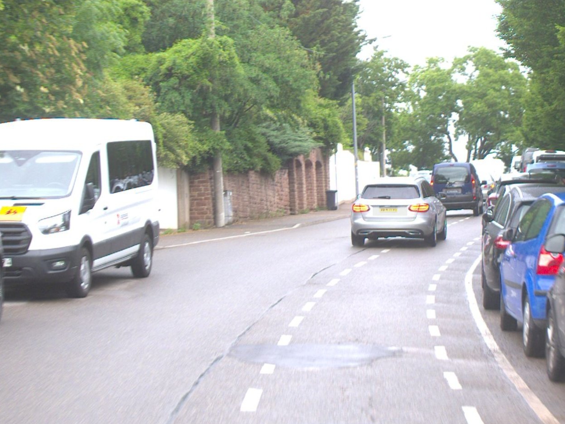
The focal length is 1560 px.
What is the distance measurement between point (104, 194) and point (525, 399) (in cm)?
1058

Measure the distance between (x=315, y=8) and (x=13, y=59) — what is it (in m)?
50.3

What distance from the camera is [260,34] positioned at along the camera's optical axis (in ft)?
175

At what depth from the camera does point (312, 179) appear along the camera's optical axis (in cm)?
6617

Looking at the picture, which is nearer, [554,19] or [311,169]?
[554,19]

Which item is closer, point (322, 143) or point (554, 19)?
point (554, 19)

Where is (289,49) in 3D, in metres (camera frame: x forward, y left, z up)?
(53.78, -0.23, 5.56)

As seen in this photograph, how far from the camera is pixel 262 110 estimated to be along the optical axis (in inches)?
2089

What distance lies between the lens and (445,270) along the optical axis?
25.6 metres

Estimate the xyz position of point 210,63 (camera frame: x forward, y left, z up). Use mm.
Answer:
(48361, 2231, 4593)

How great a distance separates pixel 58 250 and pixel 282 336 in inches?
214

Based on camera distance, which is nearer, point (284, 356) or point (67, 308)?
point (284, 356)

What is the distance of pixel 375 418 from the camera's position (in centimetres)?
1051

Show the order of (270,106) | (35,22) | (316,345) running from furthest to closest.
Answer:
(270,106) > (35,22) > (316,345)

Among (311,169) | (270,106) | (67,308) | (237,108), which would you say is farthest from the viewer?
(311,169)

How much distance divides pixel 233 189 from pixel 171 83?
3895 millimetres

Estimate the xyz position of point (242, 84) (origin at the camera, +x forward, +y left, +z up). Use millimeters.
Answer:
(49696, 1267, 4038)

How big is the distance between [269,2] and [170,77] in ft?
55.0

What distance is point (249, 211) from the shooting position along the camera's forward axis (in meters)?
52.7

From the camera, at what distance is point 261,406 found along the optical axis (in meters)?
10.9

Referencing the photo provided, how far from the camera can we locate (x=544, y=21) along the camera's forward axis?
29.5m

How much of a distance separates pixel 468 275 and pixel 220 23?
82.6ft

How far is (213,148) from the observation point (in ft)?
160
